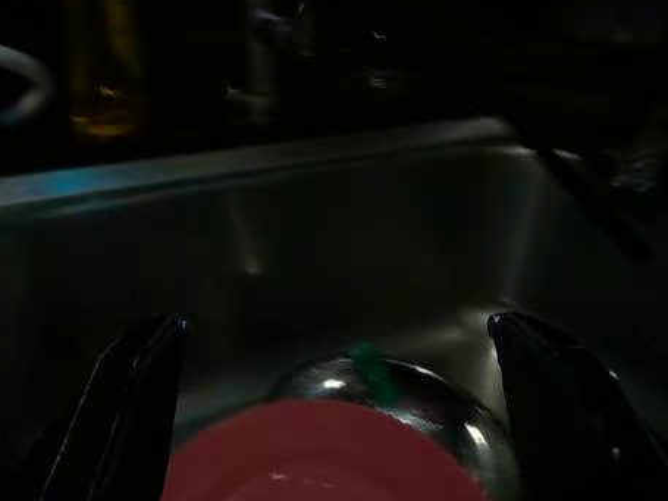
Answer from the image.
The surface at (x=28, y=285) to the surface at (x=316, y=441), how far?
[A] 202 millimetres
[B] 776 millimetres
[C] 396 millimetres
[A] 202 millimetres

I'd like to know the distance between the surface at (x=72, y=215) and the surface at (x=461, y=456).
[A] 292 millimetres
[B] 99 millimetres
[C] 170 millimetres
[A] 292 millimetres

Estimate the camera's range to the surface at (x=383, y=326).
[A] 921 millimetres
[B] 528 millimetres
[B] 528 millimetres

What's the z-distance of the surface at (x=316, y=441) from the camera?
[A] 642 millimetres
[B] 319 millimetres
[B] 319 millimetres

Which is more close to camera, the surface at (x=317, y=200) or the surface at (x=461, y=456)?
[A] the surface at (x=461, y=456)
[B] the surface at (x=317, y=200)
[A] the surface at (x=461, y=456)

Need depth of the surface at (x=28, y=285) from the camera.
[A] 360 millimetres
[B] 188 millimetres
[A] 360 millimetres

Is the surface at (x=72, y=215) less than 700 millimetres out from the lens?
[A] No
[B] Yes
[B] Yes

